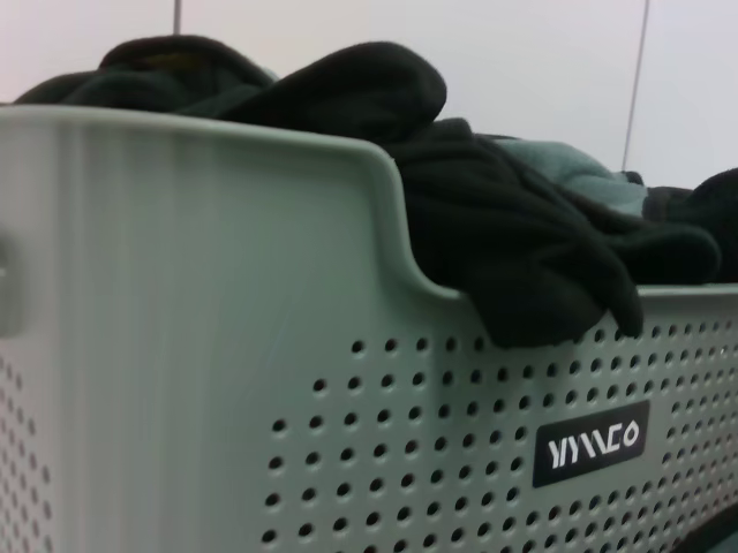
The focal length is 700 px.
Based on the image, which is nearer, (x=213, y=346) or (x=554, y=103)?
(x=213, y=346)

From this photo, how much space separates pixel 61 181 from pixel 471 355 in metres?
0.115

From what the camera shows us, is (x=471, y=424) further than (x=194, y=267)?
Yes

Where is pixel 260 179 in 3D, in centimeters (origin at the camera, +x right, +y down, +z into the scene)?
(-2.3, -2.3, 15.9)

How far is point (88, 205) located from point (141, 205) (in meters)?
0.012

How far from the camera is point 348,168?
0.168m

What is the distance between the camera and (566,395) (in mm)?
222

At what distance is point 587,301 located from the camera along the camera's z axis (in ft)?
0.596

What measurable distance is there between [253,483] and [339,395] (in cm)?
3.0

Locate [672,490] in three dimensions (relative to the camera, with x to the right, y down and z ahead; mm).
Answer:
(117, 79, 267)

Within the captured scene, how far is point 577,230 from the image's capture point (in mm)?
179

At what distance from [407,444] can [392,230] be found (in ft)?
0.203

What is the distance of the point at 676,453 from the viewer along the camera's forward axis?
26.4 centimetres

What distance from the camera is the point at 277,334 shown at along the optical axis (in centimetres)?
16.9

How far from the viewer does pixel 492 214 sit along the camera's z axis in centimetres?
17.6

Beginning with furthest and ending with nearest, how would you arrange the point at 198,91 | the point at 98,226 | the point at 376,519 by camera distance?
the point at 198,91 → the point at 376,519 → the point at 98,226

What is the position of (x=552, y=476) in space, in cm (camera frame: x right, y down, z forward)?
(6.1, 6.3, 22.5)

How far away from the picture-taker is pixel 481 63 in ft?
1.623

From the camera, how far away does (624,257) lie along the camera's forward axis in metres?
0.219

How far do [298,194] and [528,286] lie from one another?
0.062 metres

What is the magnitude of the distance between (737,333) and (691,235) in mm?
71

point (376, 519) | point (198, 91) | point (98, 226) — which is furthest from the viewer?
point (198, 91)
